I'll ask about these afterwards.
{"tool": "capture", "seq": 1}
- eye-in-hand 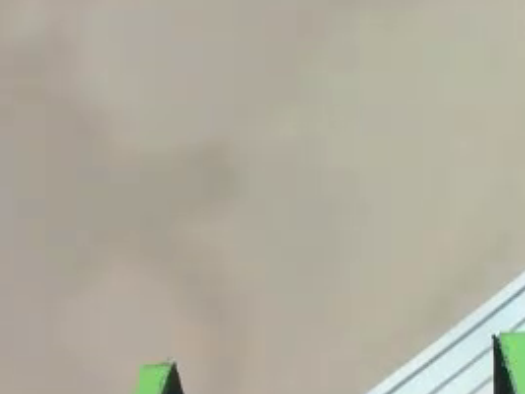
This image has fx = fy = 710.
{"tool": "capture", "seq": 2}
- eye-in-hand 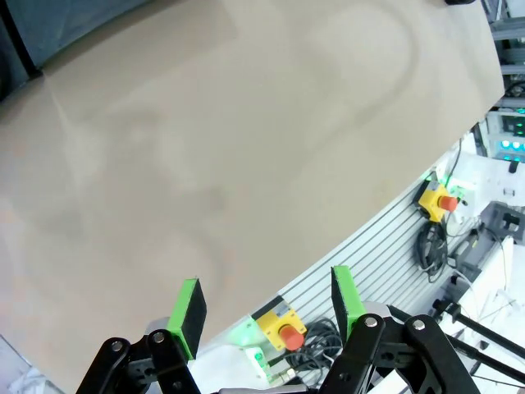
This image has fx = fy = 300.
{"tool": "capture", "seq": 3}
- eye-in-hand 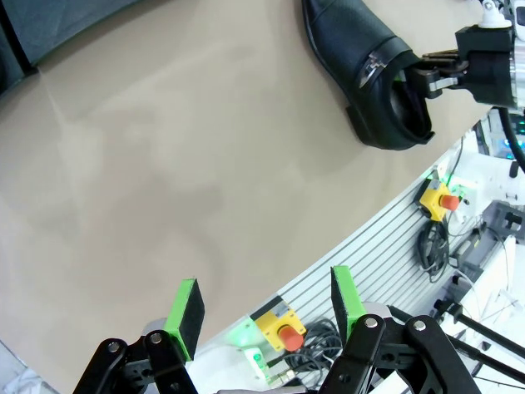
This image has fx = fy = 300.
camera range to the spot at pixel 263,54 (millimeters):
340
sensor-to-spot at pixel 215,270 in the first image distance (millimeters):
367
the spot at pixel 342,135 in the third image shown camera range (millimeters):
409
